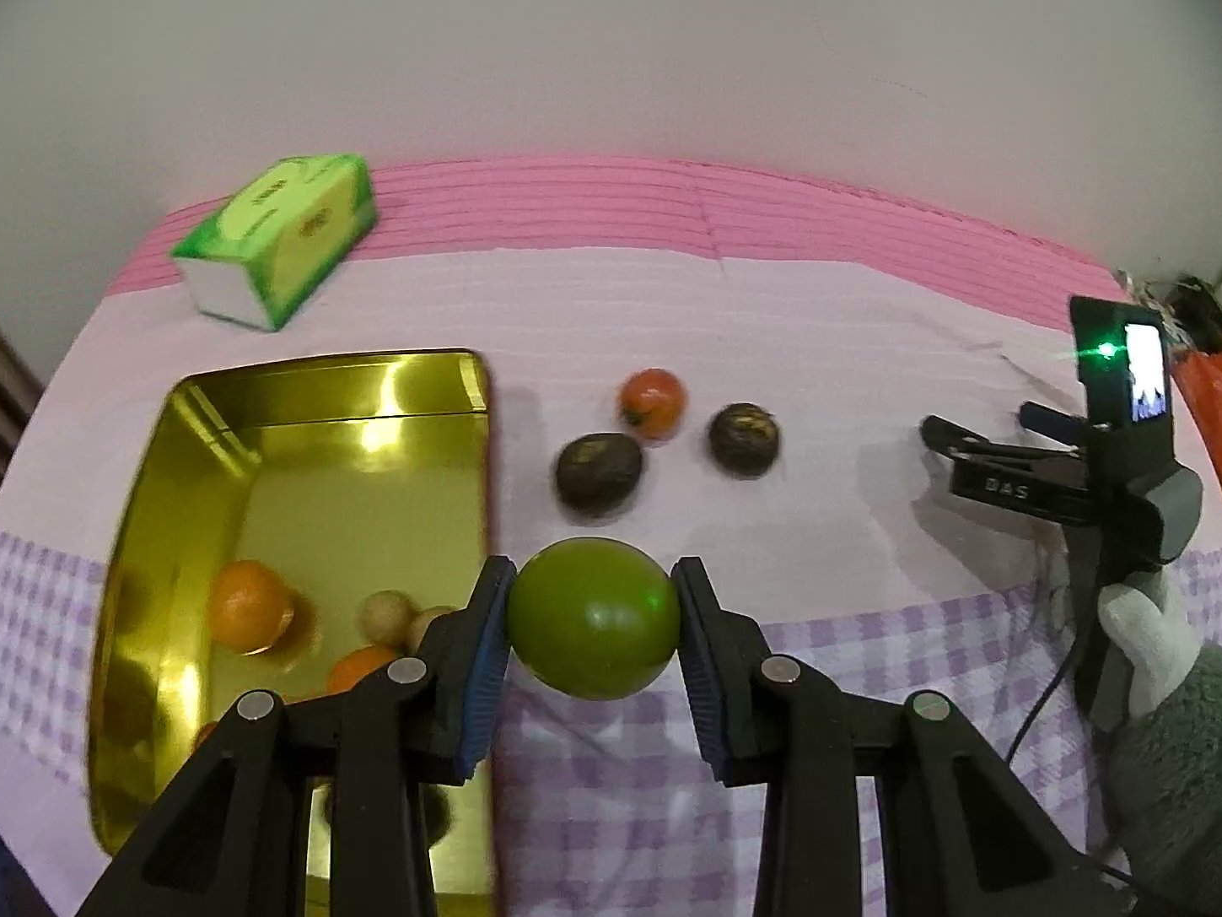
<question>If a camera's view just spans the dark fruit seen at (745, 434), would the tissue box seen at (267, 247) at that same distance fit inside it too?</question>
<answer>No.</answer>
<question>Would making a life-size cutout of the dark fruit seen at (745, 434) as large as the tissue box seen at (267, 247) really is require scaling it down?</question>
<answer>No.</answer>
